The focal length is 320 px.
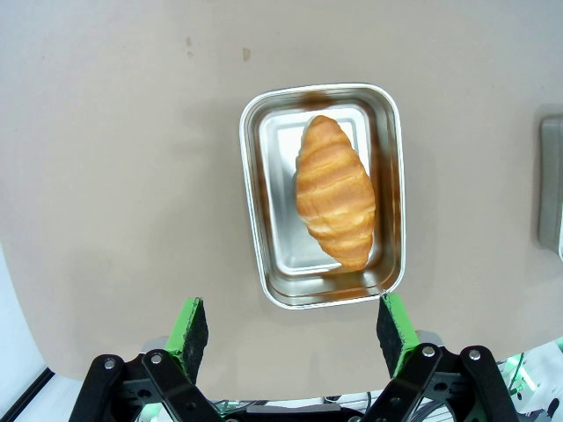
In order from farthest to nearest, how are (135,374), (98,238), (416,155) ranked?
(98,238) → (416,155) → (135,374)

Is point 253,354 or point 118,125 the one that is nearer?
point 118,125

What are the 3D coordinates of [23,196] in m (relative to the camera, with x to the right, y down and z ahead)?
(-0.323, -0.024, 0.305)

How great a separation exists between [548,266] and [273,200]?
39.1 centimetres

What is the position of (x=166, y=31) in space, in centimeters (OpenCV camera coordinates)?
(-11.3, -18.2, 26.4)

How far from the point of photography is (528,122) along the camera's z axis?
281mm

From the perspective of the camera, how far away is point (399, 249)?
0.271 metres

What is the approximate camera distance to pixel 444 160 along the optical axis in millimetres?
295

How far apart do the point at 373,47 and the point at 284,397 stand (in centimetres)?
42.2

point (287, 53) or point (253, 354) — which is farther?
point (253, 354)

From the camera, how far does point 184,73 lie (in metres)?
0.276

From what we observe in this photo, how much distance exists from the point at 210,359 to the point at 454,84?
1.358 feet

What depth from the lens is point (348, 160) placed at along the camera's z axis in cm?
26.0

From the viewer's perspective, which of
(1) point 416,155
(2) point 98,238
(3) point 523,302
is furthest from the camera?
(3) point 523,302

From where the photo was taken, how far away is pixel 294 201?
303mm

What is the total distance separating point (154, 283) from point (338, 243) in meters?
0.204

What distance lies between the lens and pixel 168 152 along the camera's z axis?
295mm

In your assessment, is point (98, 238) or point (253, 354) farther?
point (253, 354)

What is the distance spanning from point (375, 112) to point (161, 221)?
0.233 metres

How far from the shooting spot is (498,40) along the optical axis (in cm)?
25.9

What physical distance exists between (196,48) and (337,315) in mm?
313

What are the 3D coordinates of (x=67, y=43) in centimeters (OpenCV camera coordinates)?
(-24.0, -19.3, 26.2)

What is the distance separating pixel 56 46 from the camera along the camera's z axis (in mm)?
262
